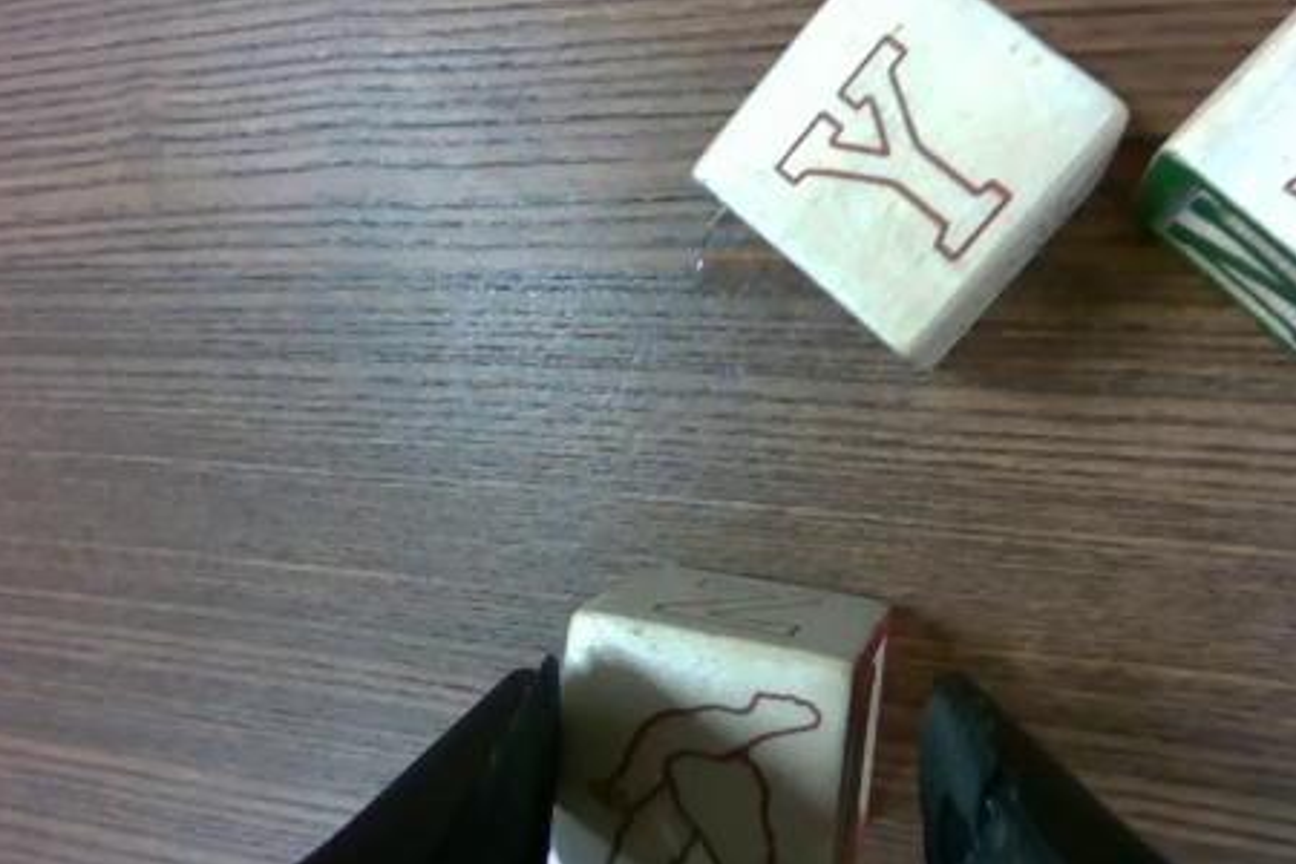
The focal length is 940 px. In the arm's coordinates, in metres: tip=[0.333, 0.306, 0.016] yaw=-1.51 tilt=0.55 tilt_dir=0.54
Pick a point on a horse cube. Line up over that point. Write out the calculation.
Horse cube: pixel (721, 663)
Where the gripper would land: (737, 715)
Error right in the image ≈ -0.001 m
Error up in the image ≈ 0.007 m
Image right, in the arm's axes = (cos(yaw), sin(yaw)) = (cos(-1.51), sin(-1.51)) = (0.061, -0.998)
Image up, in the arm's axes = (-sin(yaw), cos(yaw)) = (0.998, 0.061)
Move = error right × image right + error up × image up = -0.001 × (0.061, -0.998) + 0.007 × (0.998, 0.061) = (0.007, 0.001) m
Goal = tip + move = (0.333, 0.306) + (0.007, 0.001) = (0.340, 0.307) m
Distance to move = √(0.007² + 0.001²) = 0.007 m
Lined up before the move (within 0.02 m)? 0.007 < 0.02, so yes
